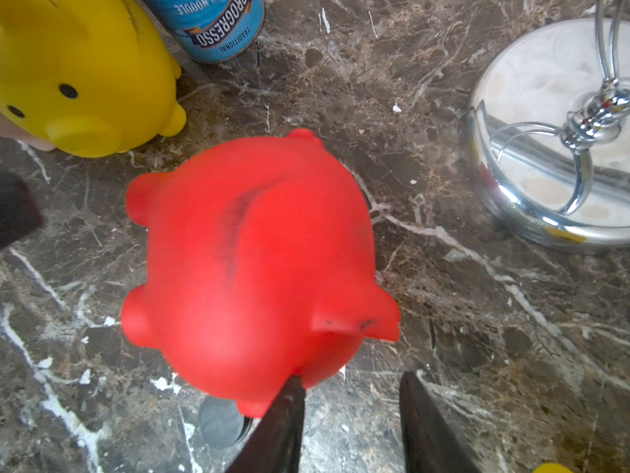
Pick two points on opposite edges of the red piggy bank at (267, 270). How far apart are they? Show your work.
Actual size: about 11.0 cm
Endpoints: (122, 326), (371, 230)
Size in the image = sqrt((371 - 122)^2 + (326 - 230)^2) = 267 px
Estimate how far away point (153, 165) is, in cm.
22.7
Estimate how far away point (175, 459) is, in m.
0.177
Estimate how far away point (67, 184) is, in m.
0.236
